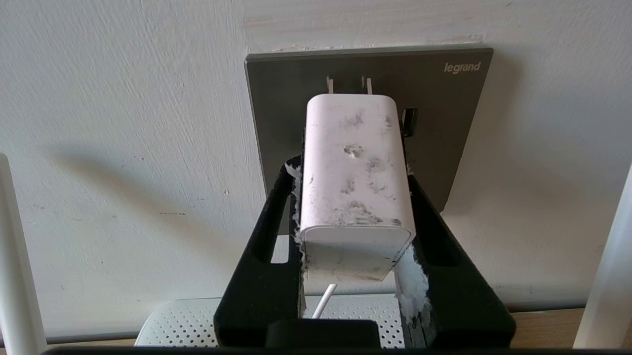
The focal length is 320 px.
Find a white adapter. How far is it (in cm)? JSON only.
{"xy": [356, 210], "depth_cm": 8.4}
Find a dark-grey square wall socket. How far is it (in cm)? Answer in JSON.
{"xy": [431, 77], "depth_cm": 11.4}
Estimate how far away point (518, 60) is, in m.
0.12
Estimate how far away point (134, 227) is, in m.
0.17
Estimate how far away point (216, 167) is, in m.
0.15
